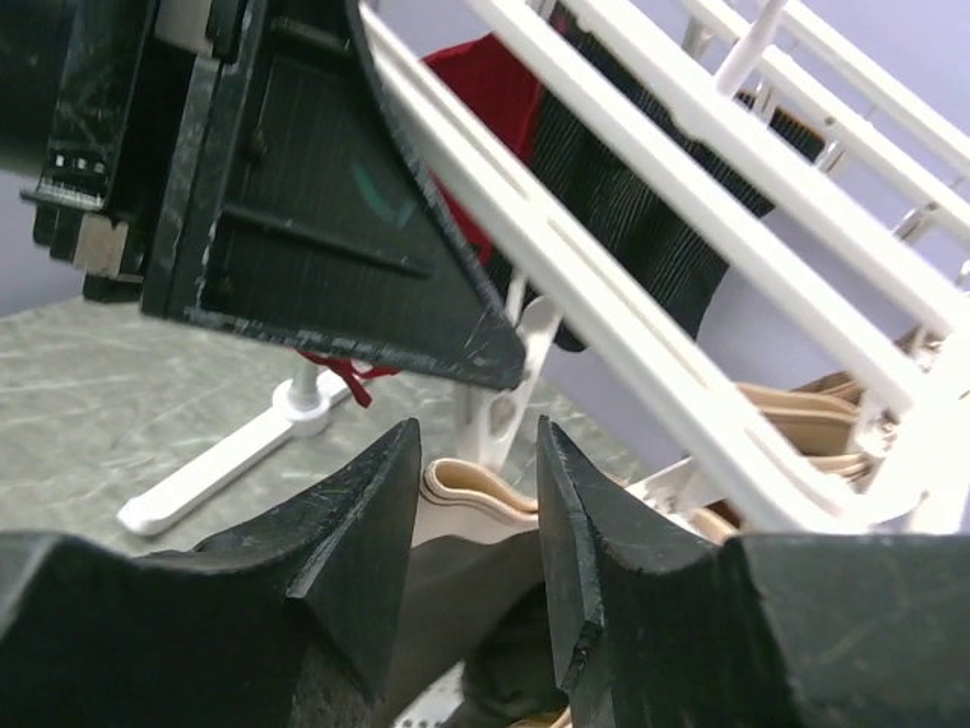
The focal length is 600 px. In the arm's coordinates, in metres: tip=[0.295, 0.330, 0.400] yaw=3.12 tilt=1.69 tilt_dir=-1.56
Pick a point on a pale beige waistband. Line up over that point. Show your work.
Pale beige waistband: pixel (482, 492)
Going straight down, the gripper lands at: (462, 467)
Gap right in the image: about 0.007 m
Gap up in the image: about -0.002 m
Image right, in the arm's axes = (cos(yaw), sin(yaw)) = (cos(3.12), sin(3.12)) = (-1.000, 0.022)
Image up, in the arm's axes = (-sin(yaw), cos(yaw)) = (-0.022, -1.000)
Move = gap right * image right + gap up * image up = 0.007 * (-1.000, 0.022) + (-0.002) * (-0.022, -1.000) = (-0.007, 0.002) m
Goal = tip + move = (0.295, 0.330) + (-0.007, 0.002) = (0.288, 0.332) m
Distance to move = sqrt((-0.007)^2 + 0.002^2) = 0.007 m
Lined up before moving (within 0.02 m)? 0.007 < 0.02, so yes
